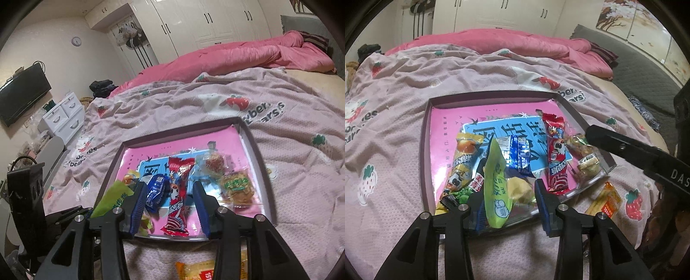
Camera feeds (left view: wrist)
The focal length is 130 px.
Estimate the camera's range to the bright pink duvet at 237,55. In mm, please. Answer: I'd say 500 mm.
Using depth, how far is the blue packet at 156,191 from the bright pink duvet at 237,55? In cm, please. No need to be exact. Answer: I'd say 74 cm.
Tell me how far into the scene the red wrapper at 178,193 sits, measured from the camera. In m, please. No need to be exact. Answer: Approximately 0.17 m.
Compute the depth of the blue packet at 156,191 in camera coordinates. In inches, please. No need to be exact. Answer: The blue packet at 156,191 sits about 8 in away.
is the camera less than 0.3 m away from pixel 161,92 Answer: Nope
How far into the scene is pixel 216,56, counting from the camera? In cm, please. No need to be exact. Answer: Its depth is about 55 cm.
